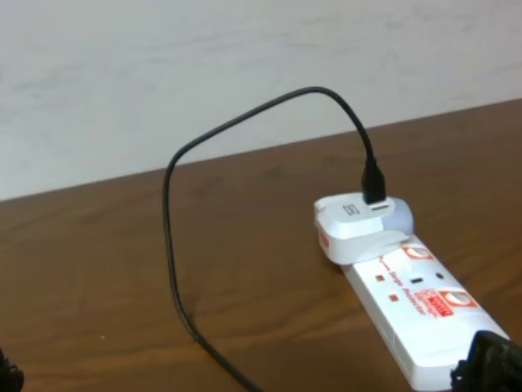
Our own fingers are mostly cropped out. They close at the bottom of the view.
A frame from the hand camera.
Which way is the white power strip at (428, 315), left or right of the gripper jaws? Right
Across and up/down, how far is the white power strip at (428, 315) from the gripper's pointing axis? Right by 0.127 metres, down by 0.107 metres
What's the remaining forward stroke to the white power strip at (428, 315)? 0.163 metres
